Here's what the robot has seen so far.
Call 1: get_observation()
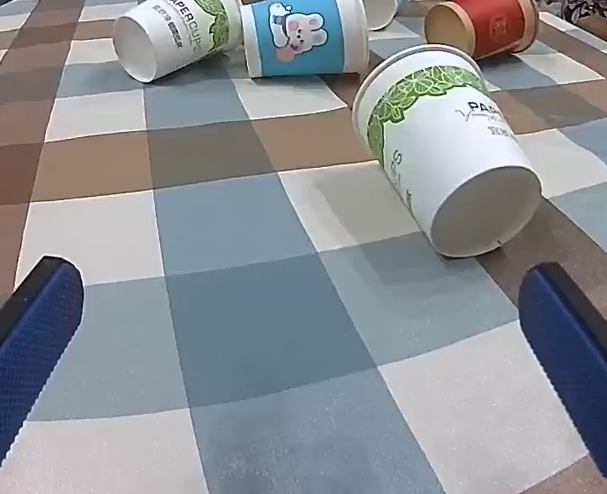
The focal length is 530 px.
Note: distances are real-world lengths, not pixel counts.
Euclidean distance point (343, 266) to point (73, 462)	151 mm
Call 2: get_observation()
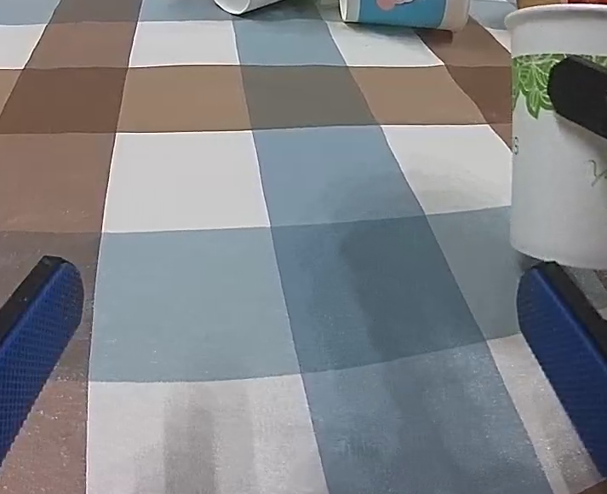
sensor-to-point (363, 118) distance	298 mm
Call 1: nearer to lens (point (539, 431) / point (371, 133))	point (539, 431)
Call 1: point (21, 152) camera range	310 mm
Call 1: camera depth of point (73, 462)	164 mm
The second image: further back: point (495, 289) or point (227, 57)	point (227, 57)
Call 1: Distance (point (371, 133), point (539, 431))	175 mm
